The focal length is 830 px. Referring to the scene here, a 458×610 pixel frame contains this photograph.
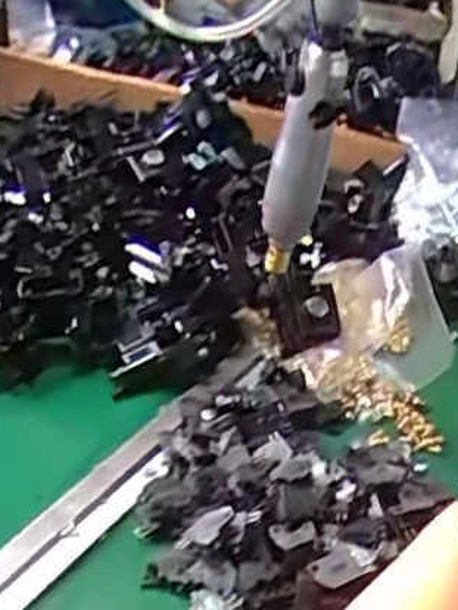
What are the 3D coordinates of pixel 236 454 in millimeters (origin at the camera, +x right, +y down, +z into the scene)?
(5, 104, 575)

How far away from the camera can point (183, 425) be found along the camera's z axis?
614 millimetres

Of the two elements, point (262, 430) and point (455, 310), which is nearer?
point (262, 430)

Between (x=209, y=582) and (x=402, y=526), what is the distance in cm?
14.1

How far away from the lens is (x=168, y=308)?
0.708 meters

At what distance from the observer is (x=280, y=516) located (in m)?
0.512

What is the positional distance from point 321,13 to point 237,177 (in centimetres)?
32.9

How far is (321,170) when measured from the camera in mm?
645

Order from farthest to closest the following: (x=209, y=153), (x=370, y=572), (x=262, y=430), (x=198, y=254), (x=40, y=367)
(x=209, y=153)
(x=198, y=254)
(x=40, y=367)
(x=262, y=430)
(x=370, y=572)

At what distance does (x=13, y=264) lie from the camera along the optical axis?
0.793m

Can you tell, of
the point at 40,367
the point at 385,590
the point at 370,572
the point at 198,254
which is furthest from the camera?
the point at 198,254

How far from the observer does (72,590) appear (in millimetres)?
480

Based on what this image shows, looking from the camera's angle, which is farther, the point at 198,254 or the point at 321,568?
the point at 198,254

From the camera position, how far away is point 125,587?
0.488 meters

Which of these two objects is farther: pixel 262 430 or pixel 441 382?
pixel 441 382

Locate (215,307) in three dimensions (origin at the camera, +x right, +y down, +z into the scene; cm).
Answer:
(-1.1, 0.3, 72.6)

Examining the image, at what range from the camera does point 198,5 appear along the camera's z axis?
1.782 metres

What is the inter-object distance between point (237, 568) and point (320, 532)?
62 mm

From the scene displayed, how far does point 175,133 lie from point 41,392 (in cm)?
36.1

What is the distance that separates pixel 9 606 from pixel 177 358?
10.09 inches

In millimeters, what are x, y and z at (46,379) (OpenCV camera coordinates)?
(-144, 60, 675)

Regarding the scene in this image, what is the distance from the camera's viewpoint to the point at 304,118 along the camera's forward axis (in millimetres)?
606

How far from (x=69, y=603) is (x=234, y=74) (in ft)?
2.906
